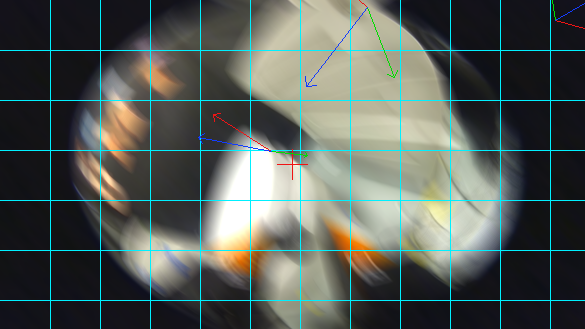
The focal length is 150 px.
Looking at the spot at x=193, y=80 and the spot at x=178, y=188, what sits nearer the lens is the spot at x=193, y=80.
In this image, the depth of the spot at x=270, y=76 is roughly 8.9 in.
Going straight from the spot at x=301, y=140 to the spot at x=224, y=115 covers 22.6 in.
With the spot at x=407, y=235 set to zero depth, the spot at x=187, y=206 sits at 19.3 in.
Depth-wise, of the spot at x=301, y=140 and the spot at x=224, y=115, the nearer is the spot at x=224, y=115.
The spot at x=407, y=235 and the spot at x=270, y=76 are 22.7 in apart.
